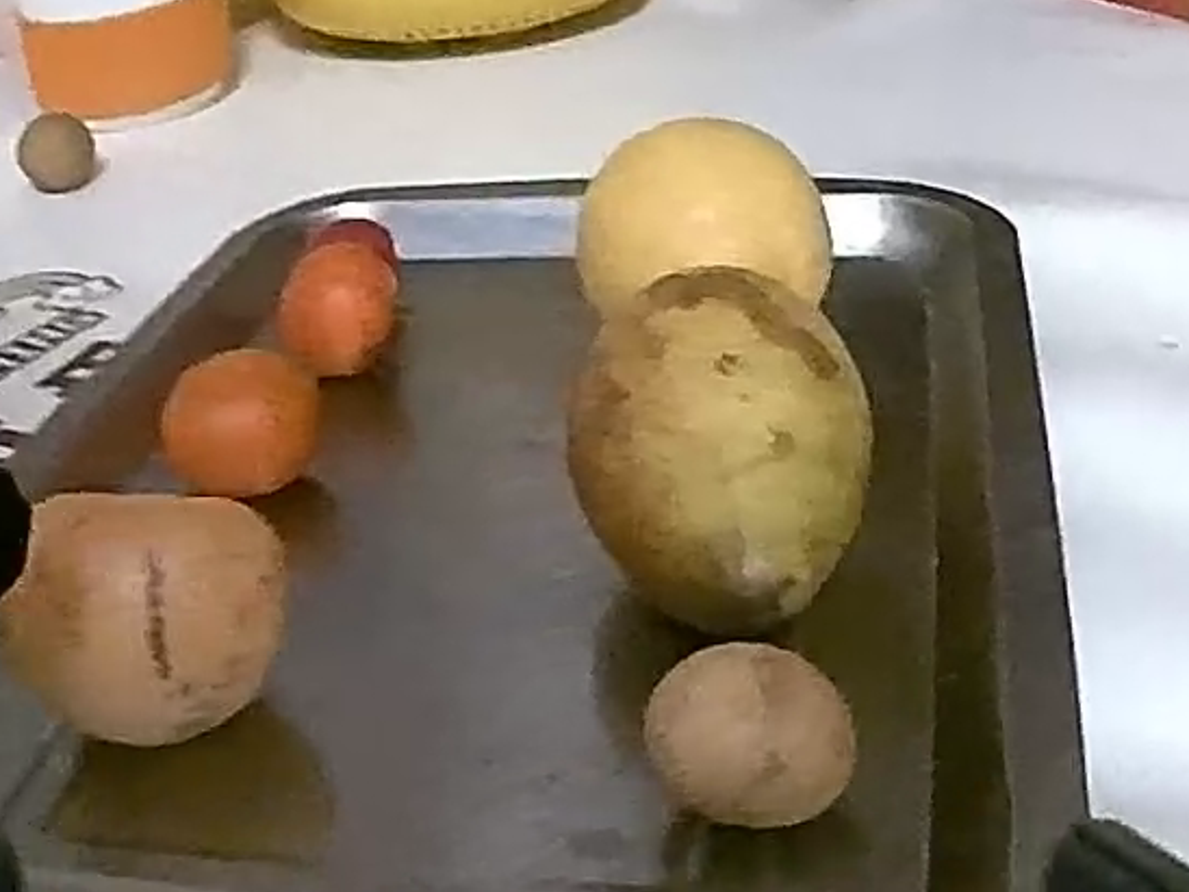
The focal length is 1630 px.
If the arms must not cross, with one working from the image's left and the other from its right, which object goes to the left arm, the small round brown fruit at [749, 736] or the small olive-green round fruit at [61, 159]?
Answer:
the small olive-green round fruit
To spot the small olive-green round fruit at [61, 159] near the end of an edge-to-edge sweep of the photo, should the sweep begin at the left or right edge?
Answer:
right
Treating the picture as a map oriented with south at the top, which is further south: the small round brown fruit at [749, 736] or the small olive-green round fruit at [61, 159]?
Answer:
the small olive-green round fruit
